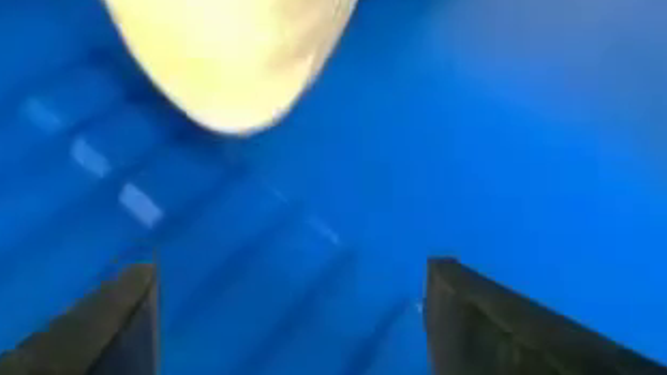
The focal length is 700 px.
- Could you estimate how far pixel (168, 138) is from the camera in mm? A rough figure will do. Just the number.
= 319
- Please report the distance between the lens and pixel (252, 93). I need it in mm. A rough figure will do. Just the number.
= 214
- Which is farther away in this picture, pixel (236, 174) or pixel (249, 56)?
= pixel (236, 174)
- Identify whichever of pixel (342, 138) and pixel (267, 48) lies farther from the camera.
= pixel (342, 138)
